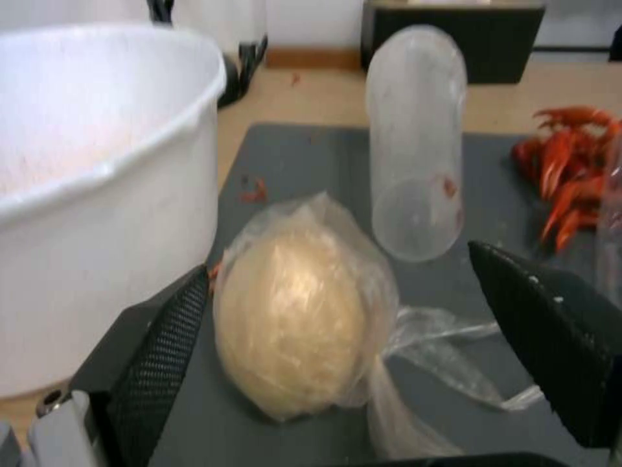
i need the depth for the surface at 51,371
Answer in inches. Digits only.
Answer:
6.8
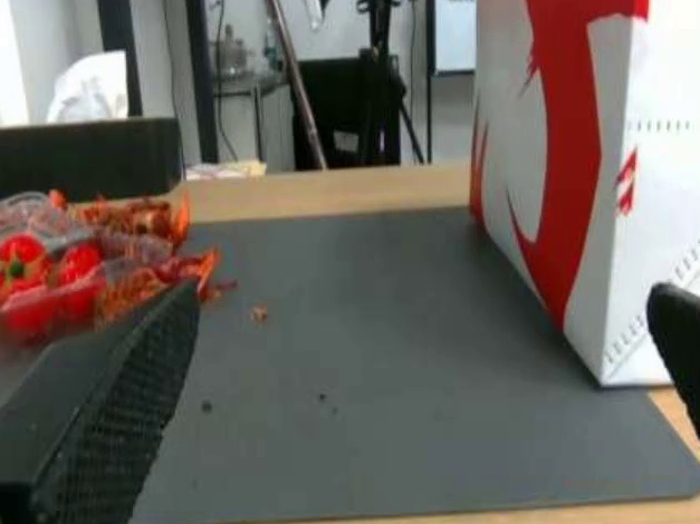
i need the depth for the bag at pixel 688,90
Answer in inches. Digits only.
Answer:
9.1
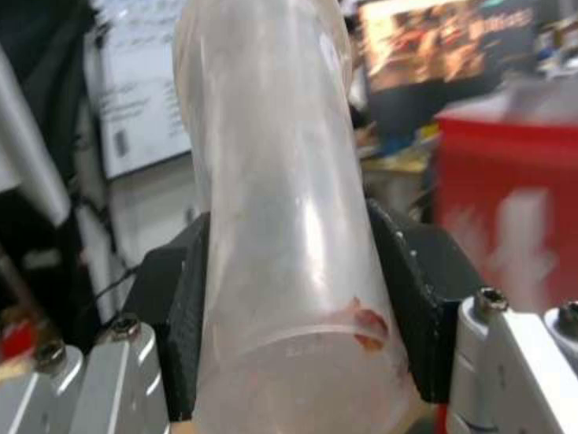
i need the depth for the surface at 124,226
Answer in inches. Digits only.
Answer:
96.8
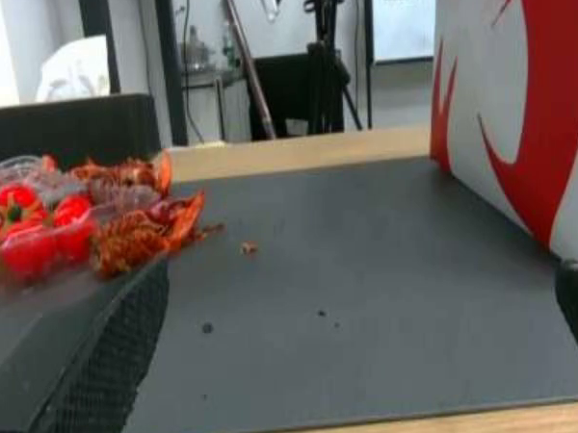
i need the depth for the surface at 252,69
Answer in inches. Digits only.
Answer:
103.7
